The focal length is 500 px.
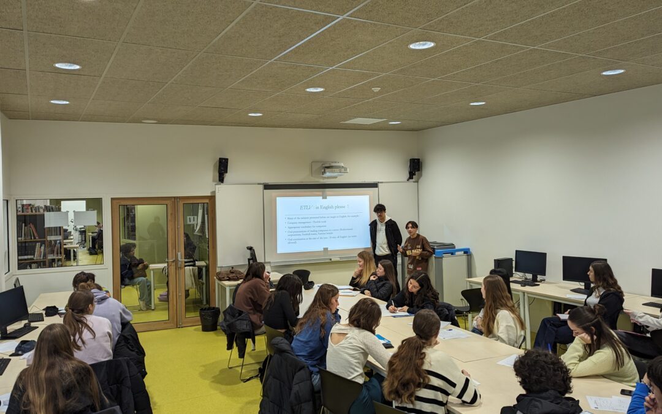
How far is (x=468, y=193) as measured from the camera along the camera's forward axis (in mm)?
8227

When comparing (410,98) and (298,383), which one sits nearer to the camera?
(298,383)

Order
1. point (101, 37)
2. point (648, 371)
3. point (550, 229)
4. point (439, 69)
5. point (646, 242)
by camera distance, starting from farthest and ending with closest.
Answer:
point (550, 229), point (646, 242), point (439, 69), point (101, 37), point (648, 371)

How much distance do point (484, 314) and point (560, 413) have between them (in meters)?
2.16

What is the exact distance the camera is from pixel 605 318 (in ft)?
15.7

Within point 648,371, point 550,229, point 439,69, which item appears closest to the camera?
point 648,371

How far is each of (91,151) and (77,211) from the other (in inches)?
35.1

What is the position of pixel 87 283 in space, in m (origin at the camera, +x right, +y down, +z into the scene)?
(-2.64, 0.83, 5.43)

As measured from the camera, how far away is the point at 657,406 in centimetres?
238

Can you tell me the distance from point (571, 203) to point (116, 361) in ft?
18.6

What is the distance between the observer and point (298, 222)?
27.9 feet

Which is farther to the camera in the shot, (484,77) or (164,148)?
(164,148)

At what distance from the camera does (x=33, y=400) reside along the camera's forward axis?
2.60 meters

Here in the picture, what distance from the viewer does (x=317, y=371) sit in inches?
152

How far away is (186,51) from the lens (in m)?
3.76

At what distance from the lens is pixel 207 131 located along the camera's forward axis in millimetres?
7922

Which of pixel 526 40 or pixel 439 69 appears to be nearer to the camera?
pixel 526 40

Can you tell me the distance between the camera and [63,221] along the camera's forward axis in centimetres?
718

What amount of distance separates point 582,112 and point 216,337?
19.1 feet

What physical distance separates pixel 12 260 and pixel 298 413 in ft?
17.0

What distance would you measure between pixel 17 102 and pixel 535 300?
278 inches

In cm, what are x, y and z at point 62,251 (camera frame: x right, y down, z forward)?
(-386, 63, 716)

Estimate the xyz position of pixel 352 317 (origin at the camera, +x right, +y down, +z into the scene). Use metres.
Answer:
(0.16, 0.79, 3.56)
